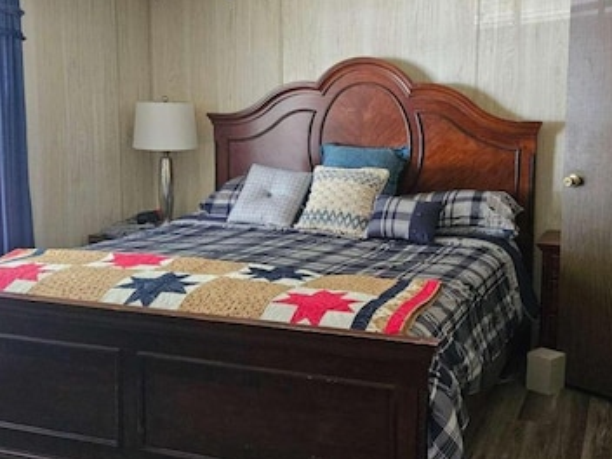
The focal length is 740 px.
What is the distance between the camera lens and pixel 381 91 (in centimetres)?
443

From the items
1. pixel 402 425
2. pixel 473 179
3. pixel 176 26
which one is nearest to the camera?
pixel 402 425

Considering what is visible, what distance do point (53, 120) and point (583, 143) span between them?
2964mm

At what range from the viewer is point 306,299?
2.47 m

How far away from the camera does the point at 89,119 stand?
185 inches

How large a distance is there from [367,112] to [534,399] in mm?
1966

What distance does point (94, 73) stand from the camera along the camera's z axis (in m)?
4.72

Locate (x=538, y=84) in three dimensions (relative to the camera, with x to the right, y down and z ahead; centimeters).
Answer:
(134, -84, 411)

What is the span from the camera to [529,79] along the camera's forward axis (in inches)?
163

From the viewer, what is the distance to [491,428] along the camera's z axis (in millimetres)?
3239

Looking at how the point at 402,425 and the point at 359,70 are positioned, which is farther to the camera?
the point at 359,70

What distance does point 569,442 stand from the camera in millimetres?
3079

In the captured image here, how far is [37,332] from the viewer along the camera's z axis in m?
2.74

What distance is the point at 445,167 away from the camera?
168 inches

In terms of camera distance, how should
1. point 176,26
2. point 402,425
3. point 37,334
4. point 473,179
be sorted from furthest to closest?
point 176,26 → point 473,179 → point 37,334 → point 402,425

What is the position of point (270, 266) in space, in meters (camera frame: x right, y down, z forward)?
(-0.14, 0.15, 3.07)

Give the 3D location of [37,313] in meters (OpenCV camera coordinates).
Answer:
(-0.92, 0.29, 2.71)

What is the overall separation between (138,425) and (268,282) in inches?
25.4

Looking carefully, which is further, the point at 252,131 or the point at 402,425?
the point at 252,131

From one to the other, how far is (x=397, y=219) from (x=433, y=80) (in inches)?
41.1

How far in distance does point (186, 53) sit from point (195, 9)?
0.97 feet

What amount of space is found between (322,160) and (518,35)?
140 cm

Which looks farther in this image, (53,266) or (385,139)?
(385,139)
